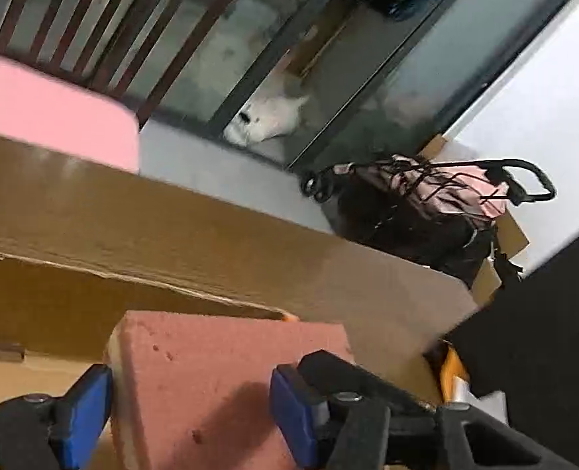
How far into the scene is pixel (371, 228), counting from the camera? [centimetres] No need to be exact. 215 centimetres.
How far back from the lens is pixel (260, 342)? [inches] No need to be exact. I'd estimate 7 inches.
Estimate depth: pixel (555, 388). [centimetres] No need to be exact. Approximately 48 centimetres.
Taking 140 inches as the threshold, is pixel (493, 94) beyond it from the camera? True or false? false
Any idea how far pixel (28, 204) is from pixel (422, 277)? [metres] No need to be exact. It's about 0.53 metres.
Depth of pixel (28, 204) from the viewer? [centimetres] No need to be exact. The camera is 29 centimetres from pixel (28, 204).
